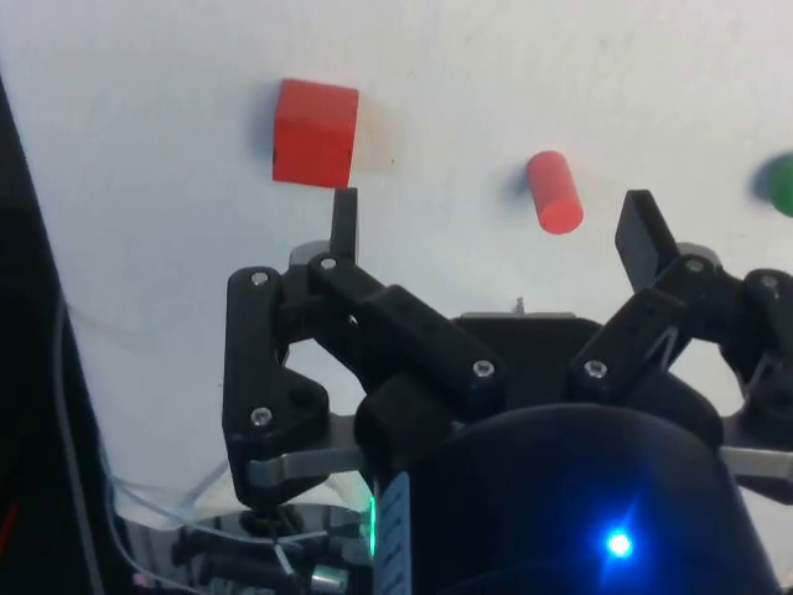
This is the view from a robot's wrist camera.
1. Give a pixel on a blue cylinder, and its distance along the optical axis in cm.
no blue cylinder in view
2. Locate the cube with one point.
(316, 132)
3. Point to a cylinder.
(554, 191)
